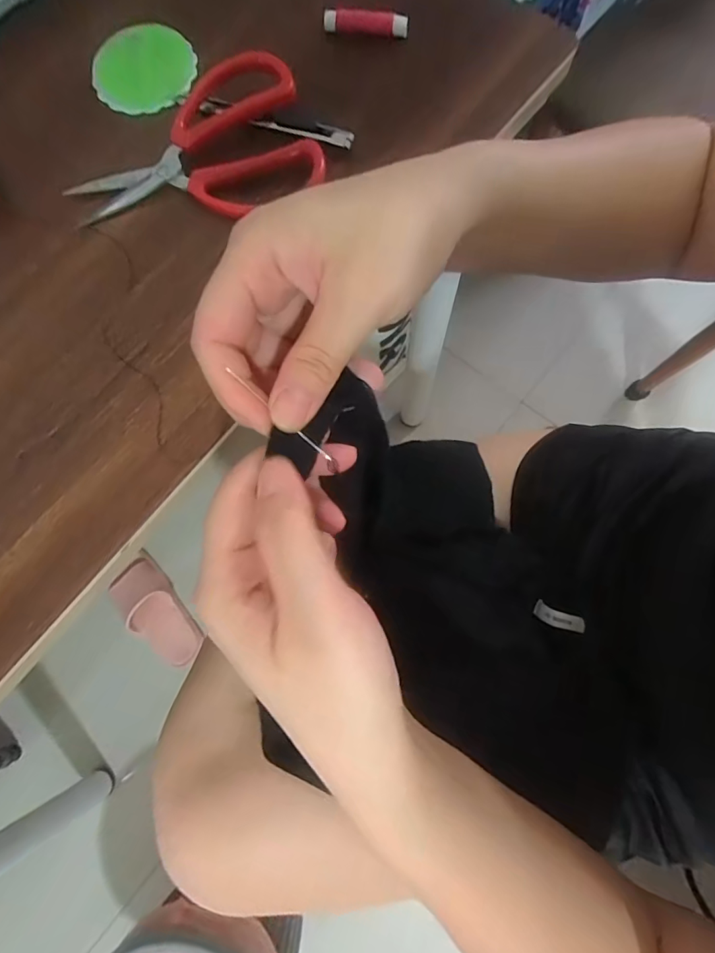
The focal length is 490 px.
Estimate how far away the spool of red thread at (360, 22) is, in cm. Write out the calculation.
Opposite edges: (323, 19), (408, 26)
Physical span parallel to the image plane ≈ 5.8 cm
Span in the image = √((408 - 323)² + (26 - 19)²) = 85 px
Depth = focal length · physical span / span in the image = 490 · 5.8 / 85 = 33.4 cm
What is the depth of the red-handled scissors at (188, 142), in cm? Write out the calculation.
Opposite edges: (83, 225), (289, 68)
Physical span parallel to the image plane ≈ 16.4 cm
Span in the image = √((289 - 83)² + (225 - 68)²) = 259 px
Depth = focal length · physical span / span in the image = 490 · 16.4 / 259 = 31.0 cm
